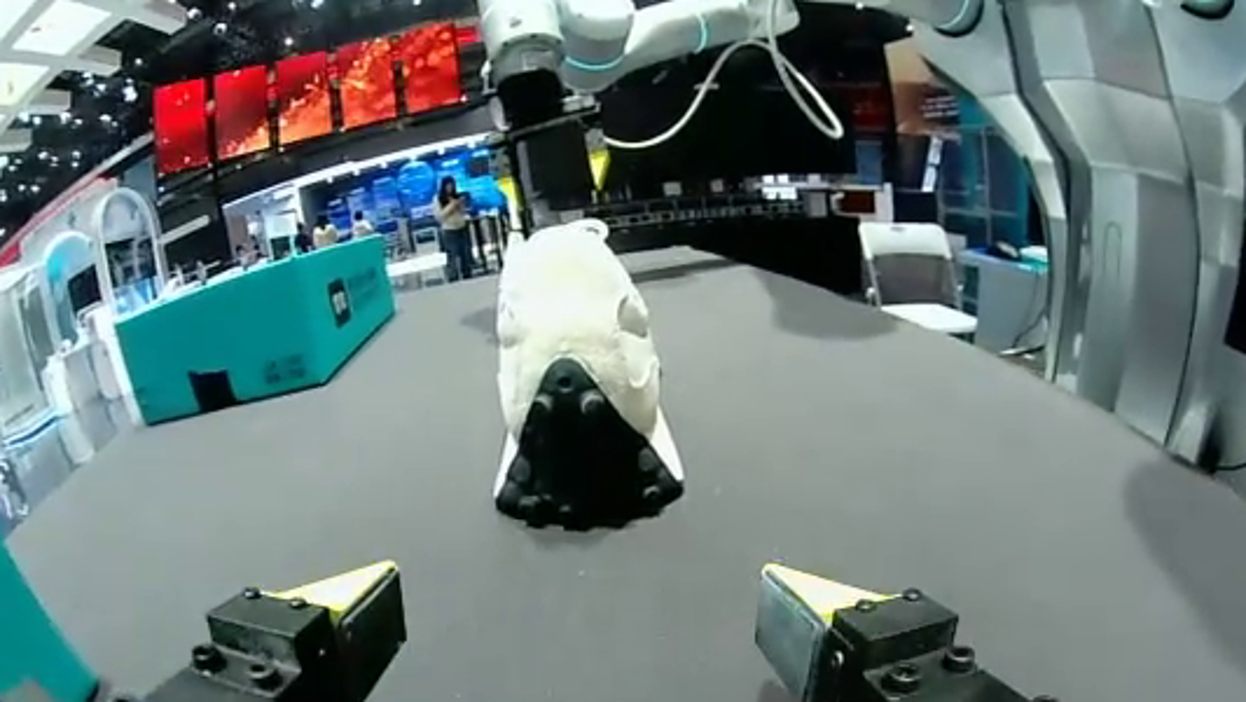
Does a 17 centimeters opening suffice to grasp the white shoe across its width? (yes/no)
Answer:
yes
How long is the white shoe from one end to the other in cm? Digits only.
Answer:
13.4
